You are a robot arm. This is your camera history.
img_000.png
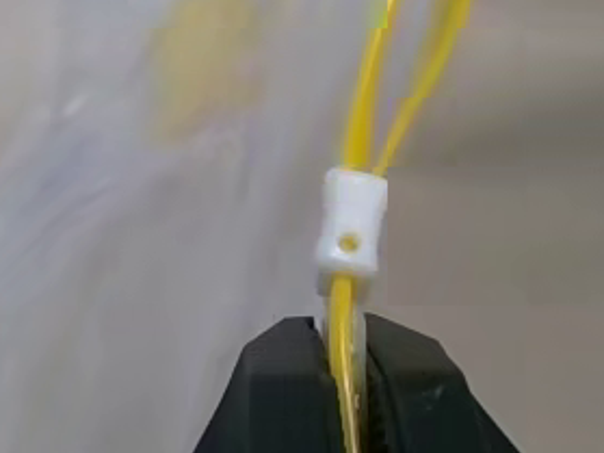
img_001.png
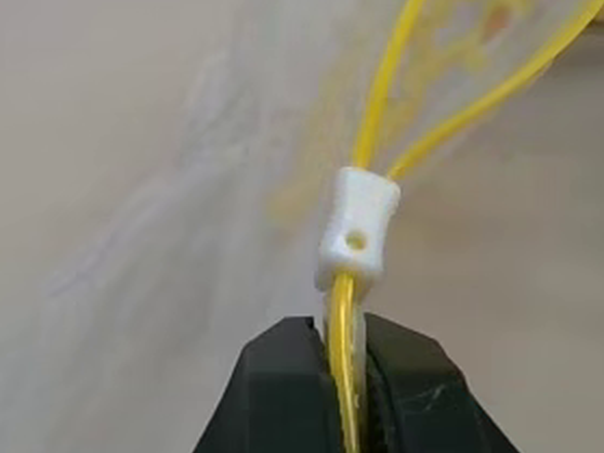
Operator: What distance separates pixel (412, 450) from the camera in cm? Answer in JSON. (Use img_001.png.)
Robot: {"estimate_cm": 6.8}
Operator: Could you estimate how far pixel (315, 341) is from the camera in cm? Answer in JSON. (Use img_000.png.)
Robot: {"estimate_cm": 8.4}
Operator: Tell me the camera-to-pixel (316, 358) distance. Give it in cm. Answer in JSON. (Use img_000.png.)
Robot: {"estimate_cm": 8.0}
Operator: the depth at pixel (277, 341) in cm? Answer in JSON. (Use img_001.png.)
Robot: {"estimate_cm": 8.5}
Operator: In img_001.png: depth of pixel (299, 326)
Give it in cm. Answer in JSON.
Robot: {"estimate_cm": 8.9}
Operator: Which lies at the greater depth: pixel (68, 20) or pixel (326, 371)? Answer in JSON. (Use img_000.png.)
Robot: {"estimate": "pixel (68, 20)"}
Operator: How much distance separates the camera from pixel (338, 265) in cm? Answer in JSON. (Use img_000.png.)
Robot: {"estimate_cm": 9.2}
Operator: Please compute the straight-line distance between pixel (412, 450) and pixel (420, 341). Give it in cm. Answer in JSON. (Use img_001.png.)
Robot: {"estimate_cm": 1.8}
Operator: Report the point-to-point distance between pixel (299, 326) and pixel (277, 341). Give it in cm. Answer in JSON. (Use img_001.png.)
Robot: {"estimate_cm": 0.5}
